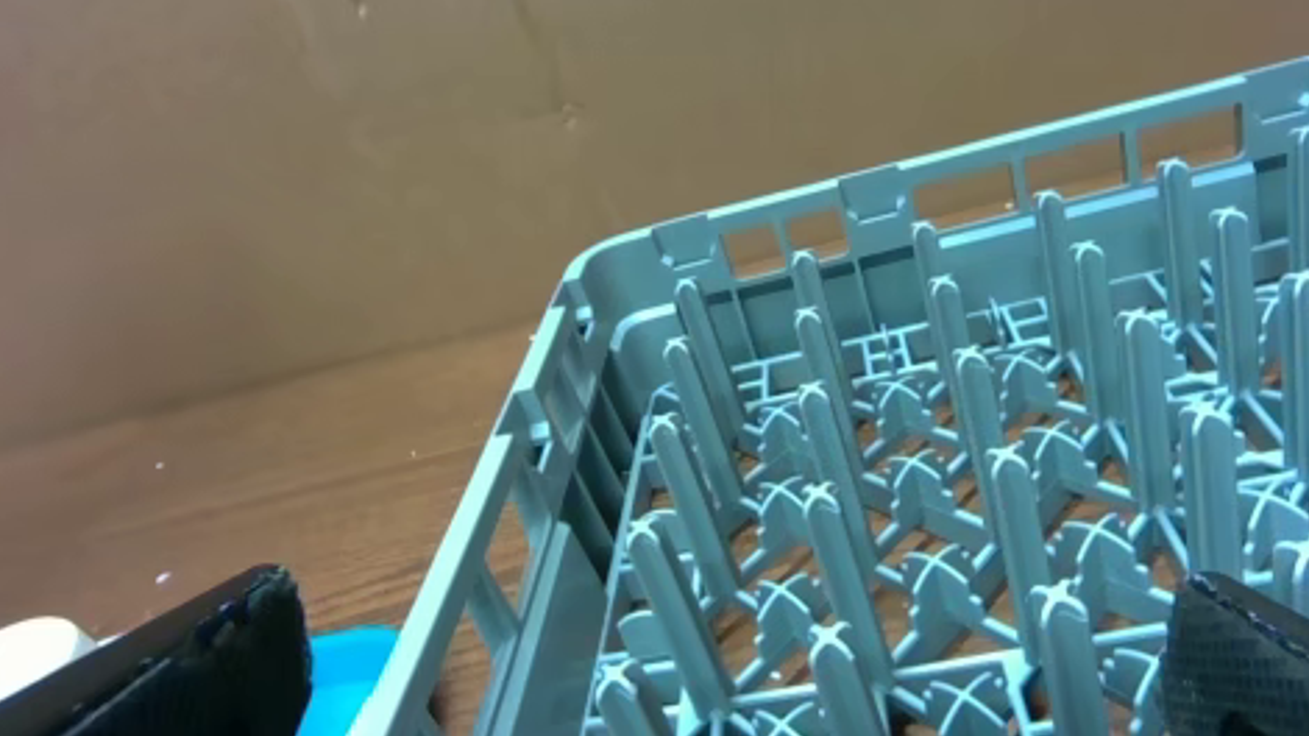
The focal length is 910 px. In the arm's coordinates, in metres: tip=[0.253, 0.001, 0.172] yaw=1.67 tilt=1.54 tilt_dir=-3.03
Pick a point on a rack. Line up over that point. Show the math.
Rack: pixel (1020, 517)
Where the gripper would land: below the image
Error right in the image ~ 0.049 m
Error up in the image ~ 0.132 m
Image right, in the arm's axes = (cos(yaw), sin(yaw)) = (cos(1.67), sin(1.67)) = (-0.099, 0.995)
Image up, in the arm's axes = (-sin(yaw), cos(yaw)) = (-0.995, -0.099)
Move = error right * image right + error up * image up = 0.049 * (-0.099, 0.995) + 0.132 * (-0.995, -0.099) = (-0.136, 0.036) m
Target = tip + move = (0.253, 0.001) + (-0.136, 0.036) = (0.117, 0.037) m
Distance to move = sqrt((-0.136)**2 + 0.036**2) = 0.141 m
Already lined up (within 0.02 m)? 0.141 >= 0.02, so no
